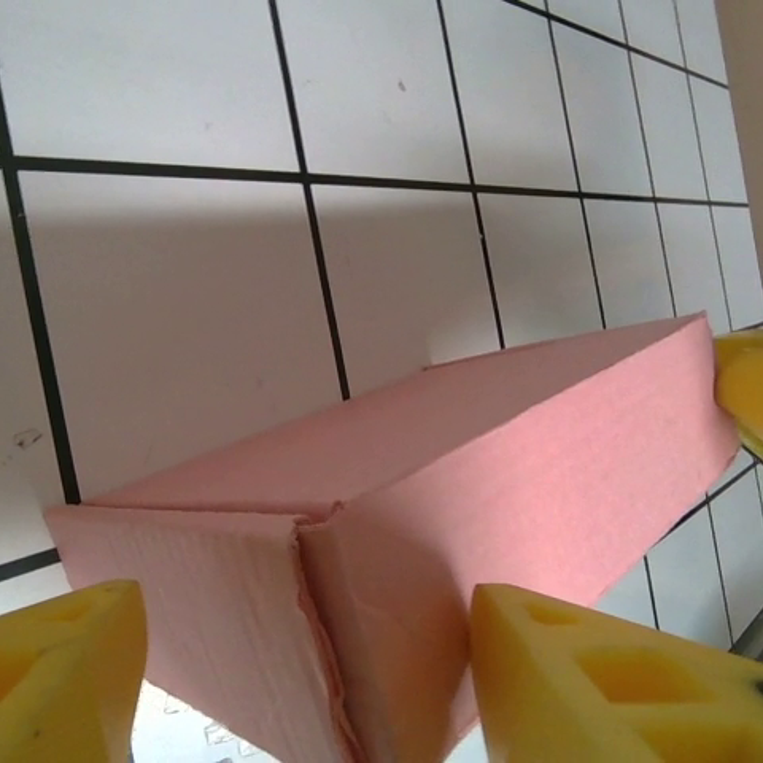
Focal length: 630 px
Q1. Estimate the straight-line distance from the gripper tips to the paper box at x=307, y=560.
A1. 1.8 cm

